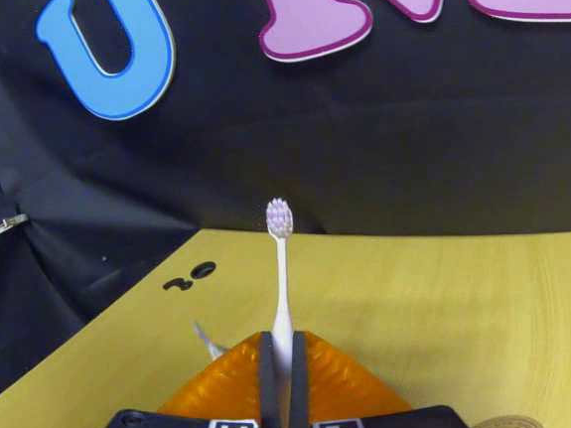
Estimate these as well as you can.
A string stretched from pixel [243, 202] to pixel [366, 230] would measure 20.5cm.
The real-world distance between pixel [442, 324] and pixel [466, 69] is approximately 30.4cm.
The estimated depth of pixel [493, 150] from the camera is 29.3cm.
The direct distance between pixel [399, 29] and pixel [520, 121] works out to 16.5cm.
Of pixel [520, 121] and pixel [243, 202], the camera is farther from pixel [243, 202].
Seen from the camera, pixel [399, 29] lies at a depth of 23.9cm.
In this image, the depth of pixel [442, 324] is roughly 30.9cm.
